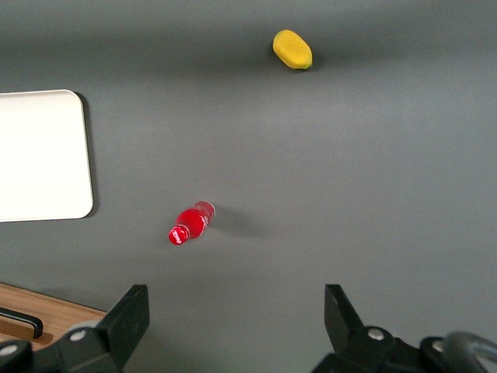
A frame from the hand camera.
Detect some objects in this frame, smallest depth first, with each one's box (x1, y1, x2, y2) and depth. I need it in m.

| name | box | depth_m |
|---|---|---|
| red bottle | [169, 201, 215, 245] | 0.493 |
| yellow mango | [273, 30, 312, 69] | 0.539 |

